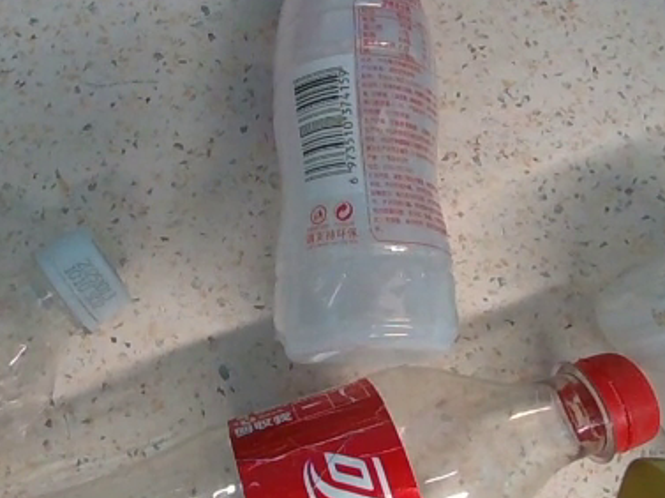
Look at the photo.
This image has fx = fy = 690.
- In the picture, if the white bottle at (364, 264) slid a little to the left, would the sideways gap between the white bottle at (364, 264) and the red cap at (627, 392) widen?
- Yes
- In the camera's view, which way would the red cap at (627, 392) need to slide to line up with the white bottle at (364, 264): left or right?
- Left
- For a loop over y counting up from 0 in top-left-origin pixel coordinates, which is reached first, the red cap at (627, 392) or the white bottle at (364, 264)?
- The white bottle
